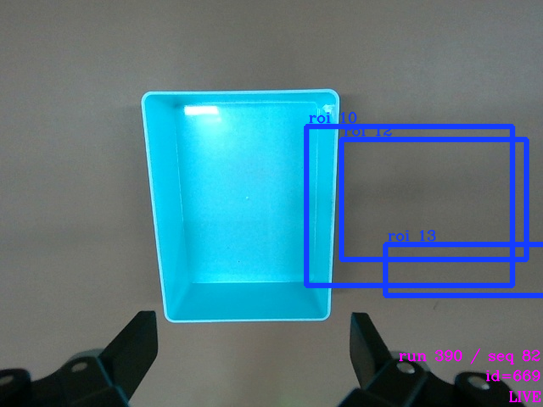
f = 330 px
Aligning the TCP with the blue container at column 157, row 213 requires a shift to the left.
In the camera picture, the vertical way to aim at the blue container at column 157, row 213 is up.
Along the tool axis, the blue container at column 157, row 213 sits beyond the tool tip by 280 mm.
